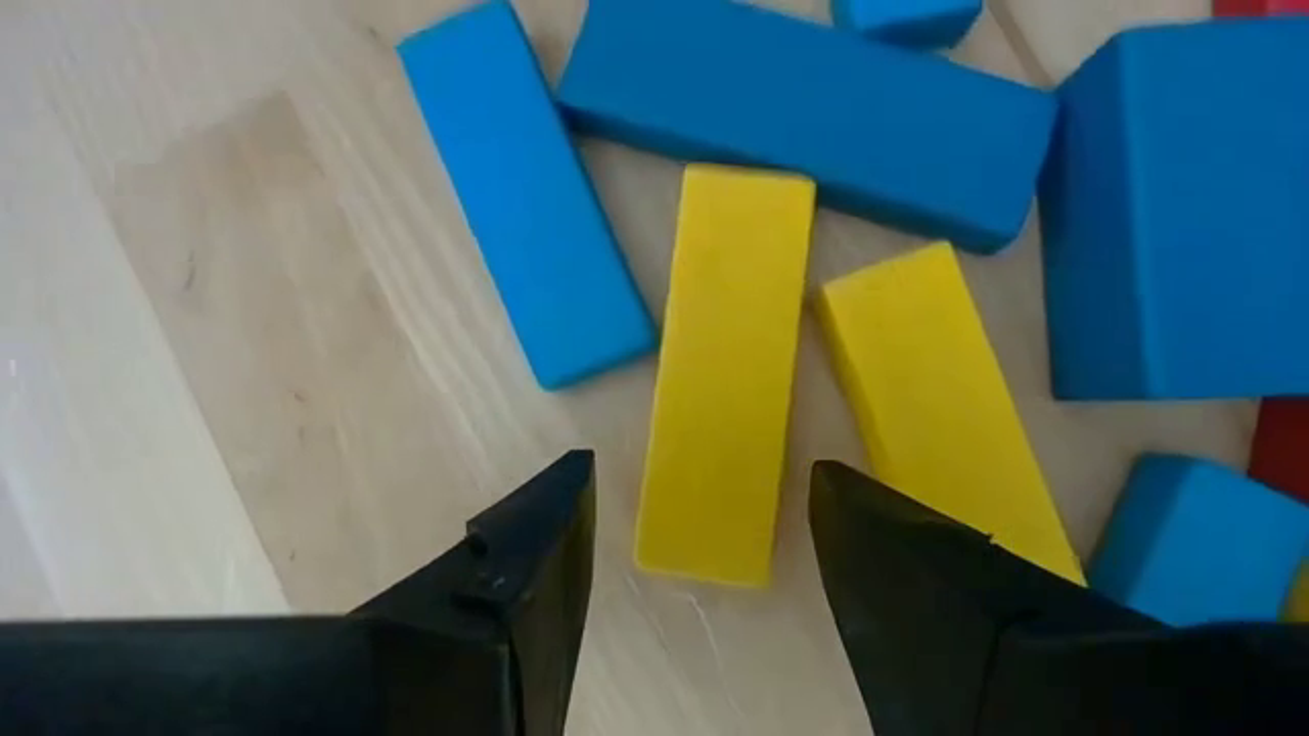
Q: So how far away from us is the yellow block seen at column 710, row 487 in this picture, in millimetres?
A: about 117 millimetres
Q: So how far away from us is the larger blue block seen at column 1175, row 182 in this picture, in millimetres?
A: about 102 millimetres
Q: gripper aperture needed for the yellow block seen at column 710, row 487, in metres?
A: about 0.024 metres
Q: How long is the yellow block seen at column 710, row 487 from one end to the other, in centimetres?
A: about 7.3 centimetres
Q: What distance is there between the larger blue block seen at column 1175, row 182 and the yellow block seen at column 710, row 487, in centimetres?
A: about 8.8 centimetres
